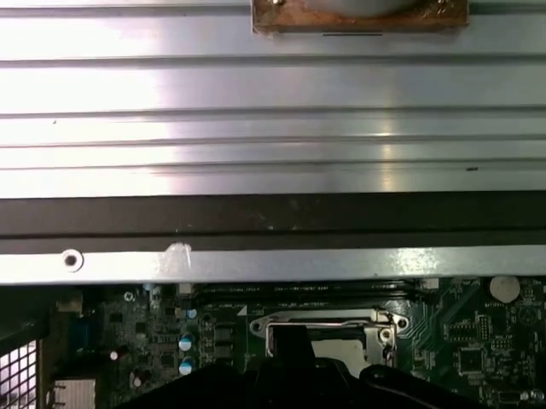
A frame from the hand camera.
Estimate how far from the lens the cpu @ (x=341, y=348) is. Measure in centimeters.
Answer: 20.9
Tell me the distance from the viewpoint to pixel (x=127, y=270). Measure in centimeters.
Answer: 7.1
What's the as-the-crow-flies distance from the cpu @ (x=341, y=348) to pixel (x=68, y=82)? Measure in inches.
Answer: 10.5
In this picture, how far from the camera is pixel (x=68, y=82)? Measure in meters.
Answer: 0.246
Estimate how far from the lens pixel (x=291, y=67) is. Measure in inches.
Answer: 9.8
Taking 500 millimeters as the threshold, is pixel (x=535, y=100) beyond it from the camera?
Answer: no
